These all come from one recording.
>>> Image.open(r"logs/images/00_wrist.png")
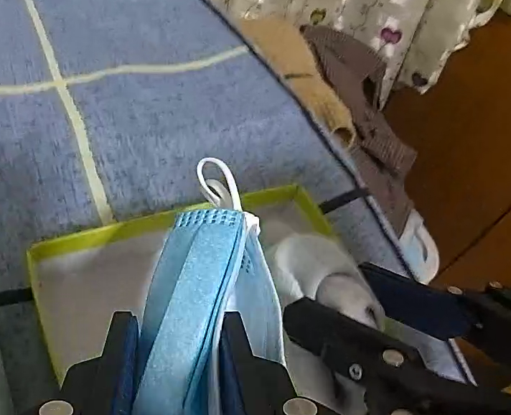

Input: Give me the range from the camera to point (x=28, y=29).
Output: 31.1 cm from the camera.
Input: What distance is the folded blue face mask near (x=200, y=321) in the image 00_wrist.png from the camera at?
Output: 11.2 cm or so.
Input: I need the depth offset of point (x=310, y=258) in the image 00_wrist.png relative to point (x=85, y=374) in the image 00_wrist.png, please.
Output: By about 10.3 cm.
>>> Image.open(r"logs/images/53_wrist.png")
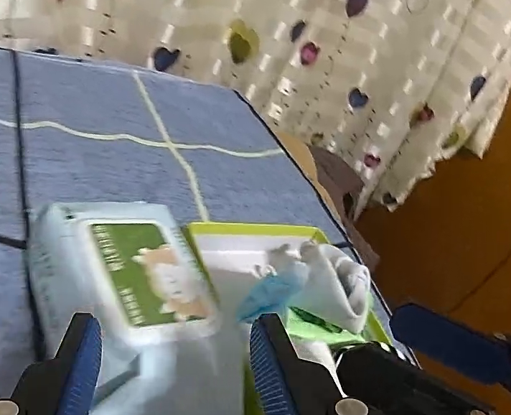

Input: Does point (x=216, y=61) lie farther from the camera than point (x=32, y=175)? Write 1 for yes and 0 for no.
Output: 1
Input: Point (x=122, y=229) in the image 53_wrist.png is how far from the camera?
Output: Roughly 26.0 cm.
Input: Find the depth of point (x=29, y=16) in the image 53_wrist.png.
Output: About 47.4 cm.
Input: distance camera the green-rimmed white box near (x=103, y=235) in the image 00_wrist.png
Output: Somewhere near 19.4 cm.
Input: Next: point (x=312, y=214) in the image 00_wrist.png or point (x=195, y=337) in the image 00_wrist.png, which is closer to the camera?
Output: Point (x=195, y=337) in the image 00_wrist.png is in front.
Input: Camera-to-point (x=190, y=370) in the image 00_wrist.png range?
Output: Looks like 10.3 cm.
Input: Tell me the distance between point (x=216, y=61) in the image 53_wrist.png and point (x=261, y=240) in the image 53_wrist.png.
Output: 44.0 cm
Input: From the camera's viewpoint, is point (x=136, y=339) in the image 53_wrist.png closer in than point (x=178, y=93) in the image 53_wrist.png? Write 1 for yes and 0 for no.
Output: 1
